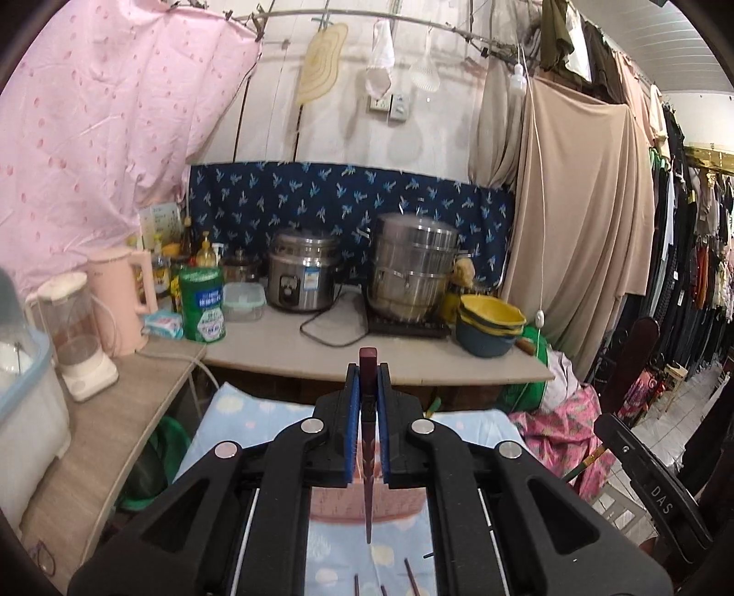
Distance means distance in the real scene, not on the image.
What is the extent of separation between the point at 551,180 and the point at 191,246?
1.505 m

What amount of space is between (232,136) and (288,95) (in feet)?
1.036

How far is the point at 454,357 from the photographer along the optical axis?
825mm

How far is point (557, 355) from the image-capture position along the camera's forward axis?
1.019 metres

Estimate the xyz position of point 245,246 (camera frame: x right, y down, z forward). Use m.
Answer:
(-0.538, -0.223, 1.144)

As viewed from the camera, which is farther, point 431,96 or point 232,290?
point 431,96

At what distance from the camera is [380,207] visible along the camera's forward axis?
43.55 inches

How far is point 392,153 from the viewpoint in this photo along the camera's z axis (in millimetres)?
1140

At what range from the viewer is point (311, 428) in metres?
0.075

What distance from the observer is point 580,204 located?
0.955 m

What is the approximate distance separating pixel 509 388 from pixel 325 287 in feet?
2.567

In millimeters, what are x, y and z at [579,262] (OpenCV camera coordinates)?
(993, -167, 1049)

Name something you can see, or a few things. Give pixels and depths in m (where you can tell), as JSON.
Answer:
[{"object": "green tin", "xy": [201, 302], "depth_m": 0.625}, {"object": "dark red chopstick", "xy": [368, 412]}, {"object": "steel steamer pot", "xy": [415, 265], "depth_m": 0.818}, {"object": "counter", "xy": [320, 353], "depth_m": 0.744}, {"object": "pink perforated basket", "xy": [399, 500], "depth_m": 0.317}, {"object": "rice cooker", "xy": [302, 274], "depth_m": 0.881}]

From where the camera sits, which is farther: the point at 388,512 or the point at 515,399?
the point at 515,399

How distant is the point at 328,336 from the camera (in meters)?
0.835

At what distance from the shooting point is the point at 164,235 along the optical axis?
892 millimetres

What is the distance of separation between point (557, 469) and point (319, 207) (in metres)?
1.348

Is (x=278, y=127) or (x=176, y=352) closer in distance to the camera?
(x=176, y=352)
